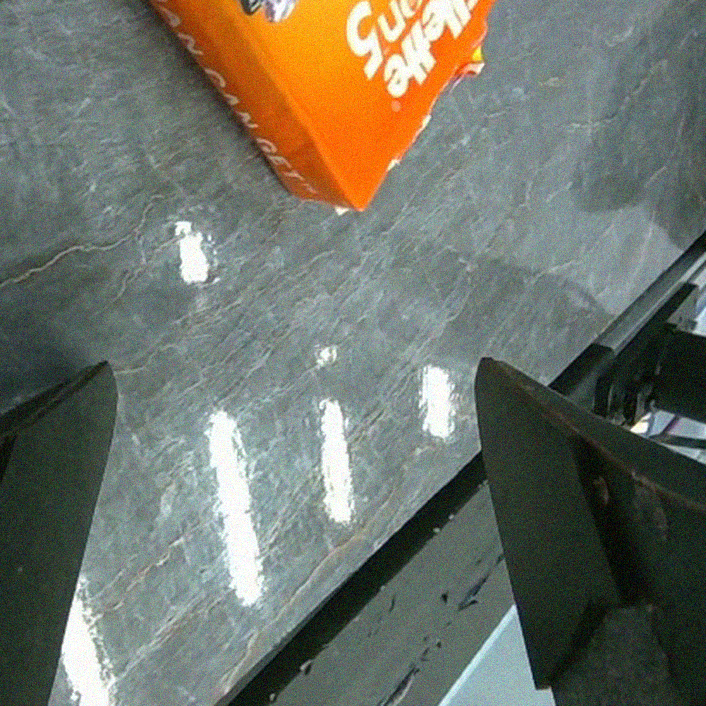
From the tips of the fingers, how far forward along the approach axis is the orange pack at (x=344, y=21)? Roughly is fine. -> About 70 mm
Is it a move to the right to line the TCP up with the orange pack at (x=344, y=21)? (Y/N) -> Y
